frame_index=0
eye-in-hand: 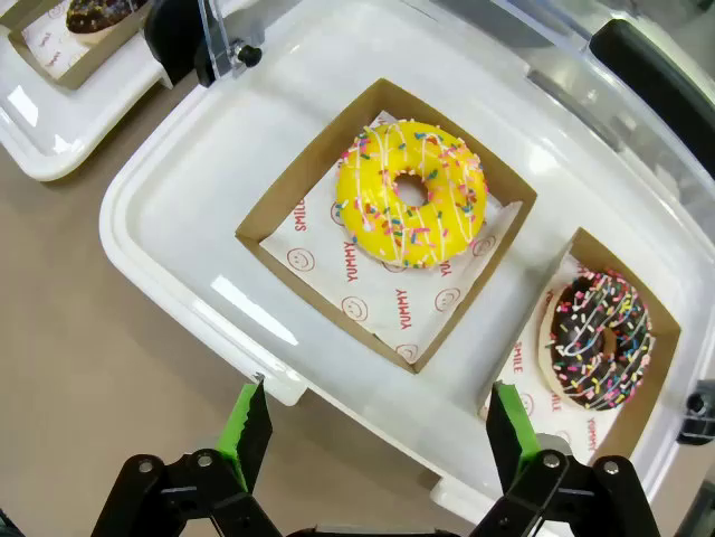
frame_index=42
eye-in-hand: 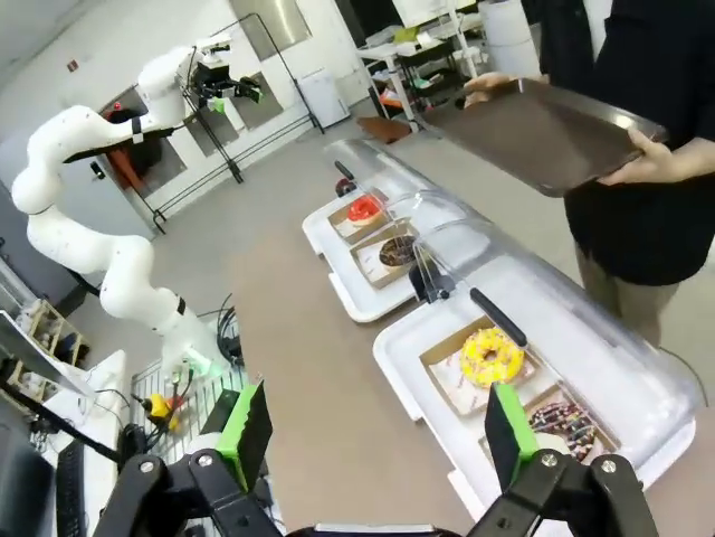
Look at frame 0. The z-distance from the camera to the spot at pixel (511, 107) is 28.2 cm.
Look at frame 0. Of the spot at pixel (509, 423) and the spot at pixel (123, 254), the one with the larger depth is the spot at pixel (123, 254).
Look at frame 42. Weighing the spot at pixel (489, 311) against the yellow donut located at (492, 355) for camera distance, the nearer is the spot at pixel (489, 311).
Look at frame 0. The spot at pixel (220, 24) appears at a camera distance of 19.4 cm.
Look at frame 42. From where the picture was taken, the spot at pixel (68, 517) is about 73.4 cm away.
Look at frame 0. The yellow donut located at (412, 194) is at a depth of 25.4 cm.
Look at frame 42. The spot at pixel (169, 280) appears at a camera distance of 313.8 cm.
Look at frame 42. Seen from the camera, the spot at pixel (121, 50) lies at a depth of 304.9 cm.
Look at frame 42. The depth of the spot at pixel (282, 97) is 394.1 cm.
